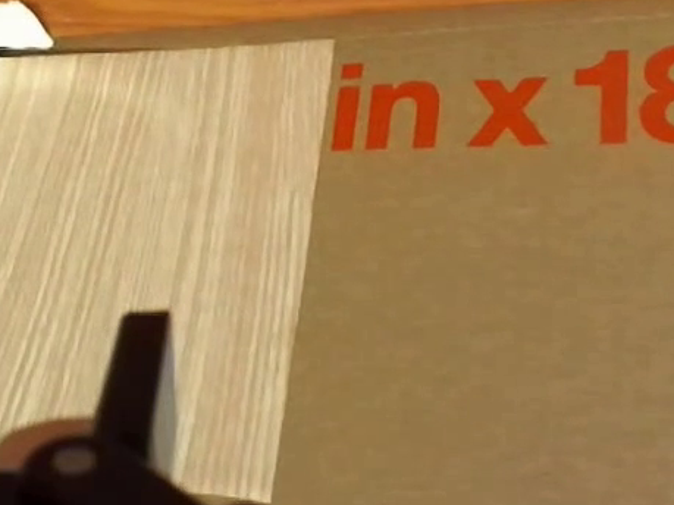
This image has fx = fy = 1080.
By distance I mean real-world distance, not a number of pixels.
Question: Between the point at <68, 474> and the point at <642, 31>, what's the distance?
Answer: 25.2 cm

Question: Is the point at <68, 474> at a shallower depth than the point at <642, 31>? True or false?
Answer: true

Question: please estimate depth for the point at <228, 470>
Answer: 30.2 cm

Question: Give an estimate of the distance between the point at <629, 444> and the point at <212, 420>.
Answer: 11.4 cm

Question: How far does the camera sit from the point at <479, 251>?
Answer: 30.6 cm

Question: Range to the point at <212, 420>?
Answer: 30.9 cm

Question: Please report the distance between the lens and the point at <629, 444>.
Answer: 27.4 cm

